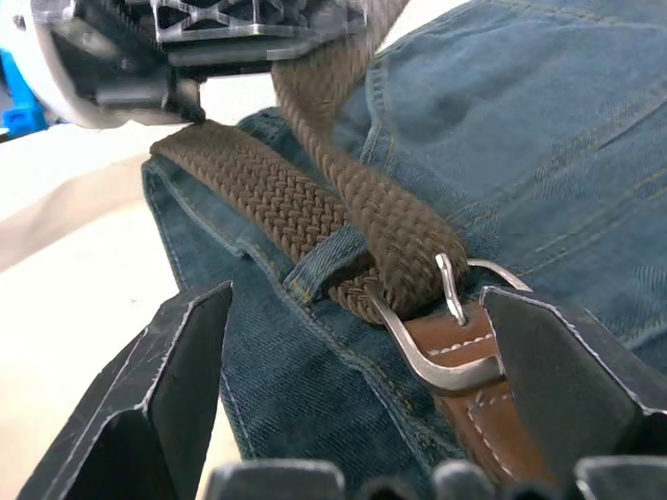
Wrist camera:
Check whether the distance from the camera to the braided belt @ (x=272, y=192) exceeds 28 cm.
no
Estimate the extra distance from the camera to the spot at pixel (x=296, y=205) compared with the buckle @ (x=451, y=375). Report lengths in centimetres.
5.9
7 cm — is the spot at pixel (x=547, y=160) closer than that to the camera?
no
